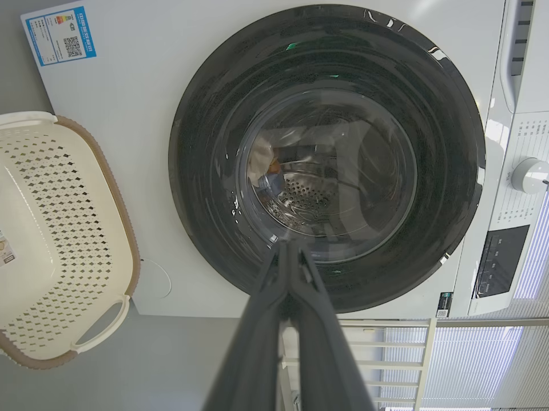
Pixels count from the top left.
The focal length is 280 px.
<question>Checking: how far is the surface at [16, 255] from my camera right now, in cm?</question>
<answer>41.1 cm or so.</answer>
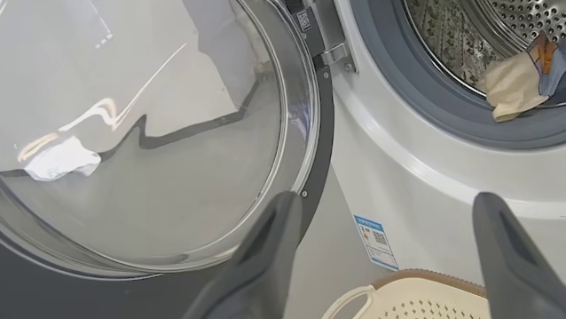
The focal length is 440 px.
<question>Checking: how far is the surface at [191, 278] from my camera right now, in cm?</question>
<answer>42.7 cm or so.</answer>
